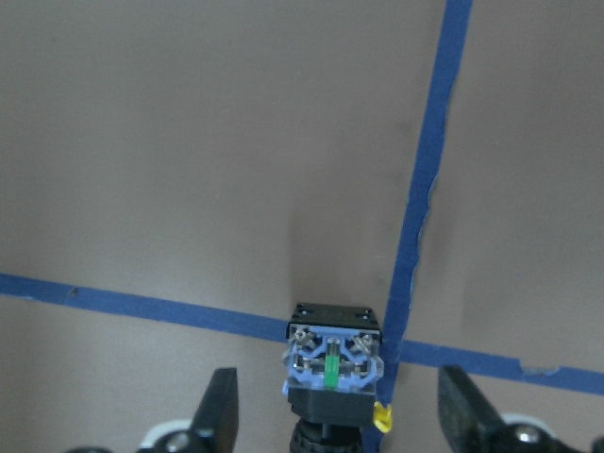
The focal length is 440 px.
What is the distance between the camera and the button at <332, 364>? about 15.8 centimeters
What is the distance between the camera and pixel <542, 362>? about 18.2 centimeters
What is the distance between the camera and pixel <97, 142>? about 18.4 centimeters
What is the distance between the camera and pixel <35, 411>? about 20.1 centimeters
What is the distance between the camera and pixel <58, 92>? about 18.2 centimeters
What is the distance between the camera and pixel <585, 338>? about 18.0 centimeters
